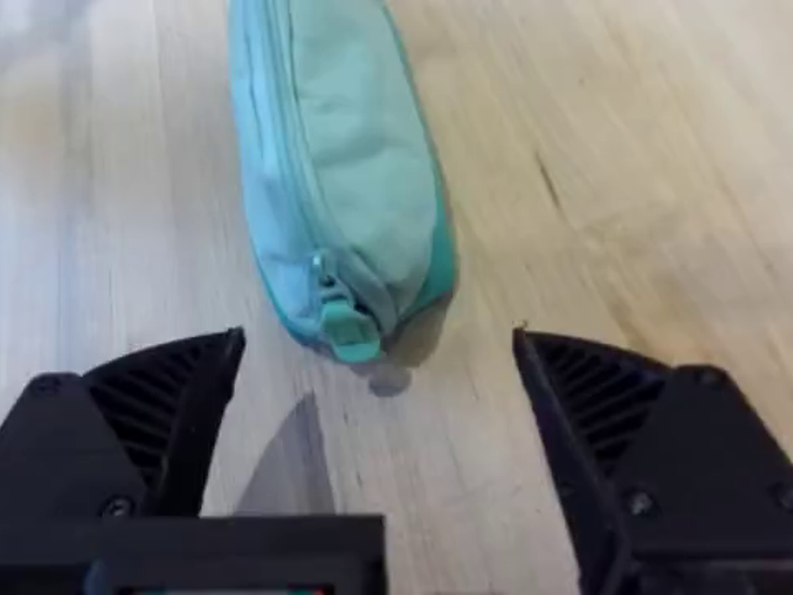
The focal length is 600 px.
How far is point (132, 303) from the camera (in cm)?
30.0
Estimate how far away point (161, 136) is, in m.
0.343
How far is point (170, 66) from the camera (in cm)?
36.4
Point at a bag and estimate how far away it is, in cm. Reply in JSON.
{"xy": [332, 149], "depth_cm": 20.9}
